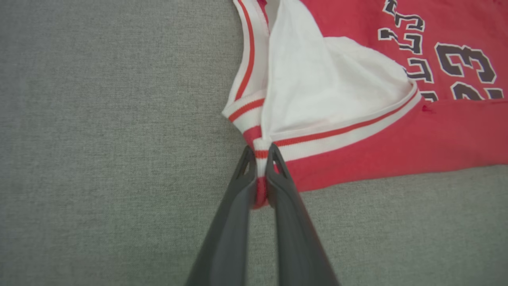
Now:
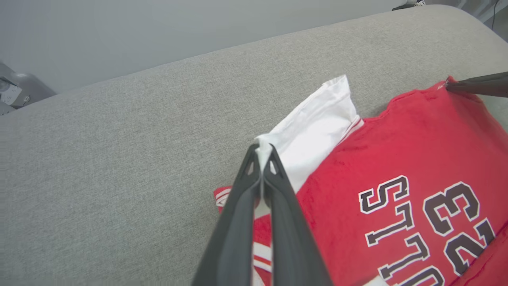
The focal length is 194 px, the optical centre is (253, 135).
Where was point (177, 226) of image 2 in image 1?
[195, 13]
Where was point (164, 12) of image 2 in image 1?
out of view
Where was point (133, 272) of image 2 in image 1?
[135, 33]
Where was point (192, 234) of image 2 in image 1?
[208, 24]
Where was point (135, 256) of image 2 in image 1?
[142, 21]
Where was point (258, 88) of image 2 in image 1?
out of view
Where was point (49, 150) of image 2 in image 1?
out of view
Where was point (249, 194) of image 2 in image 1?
on the gripper
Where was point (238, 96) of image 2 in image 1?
out of view
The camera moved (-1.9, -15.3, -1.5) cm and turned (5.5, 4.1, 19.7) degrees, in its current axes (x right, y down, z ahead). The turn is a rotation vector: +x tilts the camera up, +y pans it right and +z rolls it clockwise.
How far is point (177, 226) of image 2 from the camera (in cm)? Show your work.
Match in image 1: (195, 13)
Lens distortion: small
Without the rotation = (195, 13) rotated by (-5.5, -4.1, -19.7) degrees = (149, 62)
Disparity in y = 62 - 226 = -164 px
Pixels from centre = 62 - 135 = -73 px
Depth = (focal length · move down - pixels from centre · move ahead) / disparity = (194 · (-15.3) - (-73) · (-1.5)) / (-164) = (-2968.2 - 109.5) / (-164) = -3077.7 / (-164) = 18.8 cm
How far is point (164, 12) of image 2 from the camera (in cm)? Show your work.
Match in image 1: out of view, so can't triangulate
Depth by eye ≈ 41.1 cm
